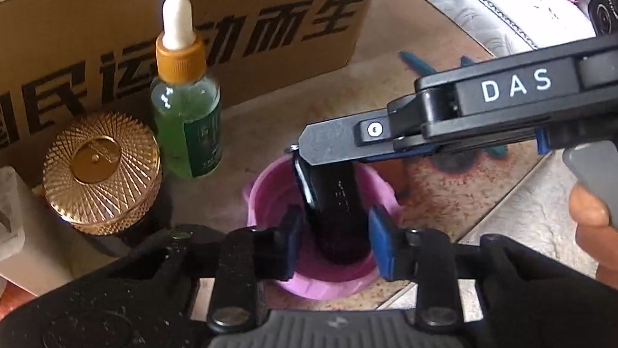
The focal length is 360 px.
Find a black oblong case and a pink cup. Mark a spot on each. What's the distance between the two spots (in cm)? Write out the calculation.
Black oblong case: at (335, 210), depth ≈ 15.2 cm
Pink cup: at (324, 281), depth ≈ 13.3 cm
Gap across the image ≈ 2.6 cm
Depth gap = 15.2 - 13.3 = 1.9 cm
Total distance = sqrt(gap across the image^2 + depth gap^2) = sqrt(2.6^2 + 1.9^2) = 3.2 cm
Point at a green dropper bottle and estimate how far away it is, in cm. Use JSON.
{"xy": [186, 110], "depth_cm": 14.6}
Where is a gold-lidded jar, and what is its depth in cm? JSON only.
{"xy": [102, 171], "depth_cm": 12.6}
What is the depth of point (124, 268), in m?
0.07
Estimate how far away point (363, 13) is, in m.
0.23
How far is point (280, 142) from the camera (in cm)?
21.4
